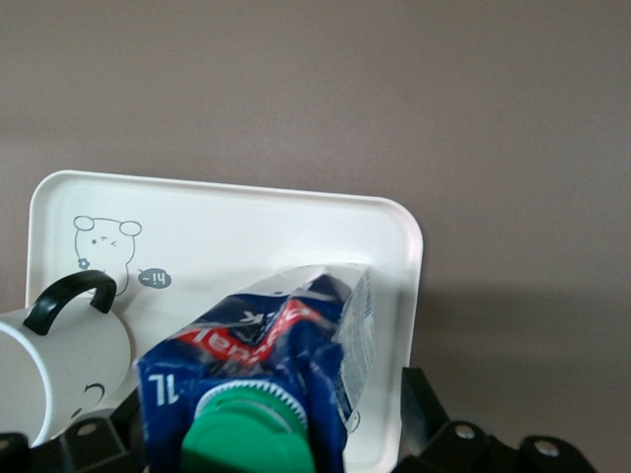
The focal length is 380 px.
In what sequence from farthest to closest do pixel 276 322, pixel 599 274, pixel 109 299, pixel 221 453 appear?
pixel 109 299
pixel 599 274
pixel 276 322
pixel 221 453

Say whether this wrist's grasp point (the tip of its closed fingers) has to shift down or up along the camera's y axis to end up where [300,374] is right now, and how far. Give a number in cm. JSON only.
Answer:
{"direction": "up", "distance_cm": 2.4}

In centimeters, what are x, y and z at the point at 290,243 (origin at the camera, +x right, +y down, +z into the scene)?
(-2.1, 0.4, 28.6)

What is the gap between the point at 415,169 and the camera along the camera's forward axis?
27.3 cm

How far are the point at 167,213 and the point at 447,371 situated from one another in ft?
0.799

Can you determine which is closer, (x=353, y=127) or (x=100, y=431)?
(x=100, y=431)

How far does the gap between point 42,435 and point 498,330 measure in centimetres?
30.1

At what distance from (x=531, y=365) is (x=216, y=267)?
0.242 meters

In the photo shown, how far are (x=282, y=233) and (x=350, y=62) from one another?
0.134 m

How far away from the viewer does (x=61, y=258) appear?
312mm

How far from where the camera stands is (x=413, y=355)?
0.280 m

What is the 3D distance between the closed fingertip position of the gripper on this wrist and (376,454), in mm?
169

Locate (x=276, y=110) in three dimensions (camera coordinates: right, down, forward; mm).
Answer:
(-31, -95, 285)

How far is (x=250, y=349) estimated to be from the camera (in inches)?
4.76

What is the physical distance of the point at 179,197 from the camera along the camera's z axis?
11.65 inches

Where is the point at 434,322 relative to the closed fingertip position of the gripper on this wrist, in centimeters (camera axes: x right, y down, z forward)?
(9.5, 0.2, 11.3)

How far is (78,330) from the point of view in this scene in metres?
0.259

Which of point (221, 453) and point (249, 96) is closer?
point (221, 453)

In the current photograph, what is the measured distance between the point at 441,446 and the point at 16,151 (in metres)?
0.379

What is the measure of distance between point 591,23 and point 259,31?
0.751 ft

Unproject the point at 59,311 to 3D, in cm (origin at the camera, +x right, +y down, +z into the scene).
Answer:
(-17.7, 5.1, 25.9)

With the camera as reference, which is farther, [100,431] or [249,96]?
[249,96]

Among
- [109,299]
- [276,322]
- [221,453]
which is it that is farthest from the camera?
[109,299]

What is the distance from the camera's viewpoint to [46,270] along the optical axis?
0.313 metres

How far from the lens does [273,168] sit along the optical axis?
28.7 centimetres

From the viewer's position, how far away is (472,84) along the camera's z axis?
26.6 cm

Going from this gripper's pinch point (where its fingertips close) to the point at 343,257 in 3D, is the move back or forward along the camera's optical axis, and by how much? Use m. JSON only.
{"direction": "forward", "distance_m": 0.117}
